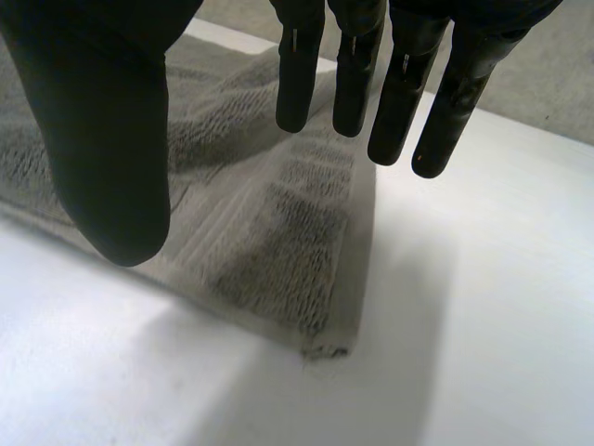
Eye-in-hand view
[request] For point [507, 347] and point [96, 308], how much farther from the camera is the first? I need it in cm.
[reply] 2.5 cm
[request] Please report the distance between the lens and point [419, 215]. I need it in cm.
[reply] 23.4 cm
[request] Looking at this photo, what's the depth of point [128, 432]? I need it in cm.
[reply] 10.4 cm
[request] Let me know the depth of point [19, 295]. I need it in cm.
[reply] 13.4 cm
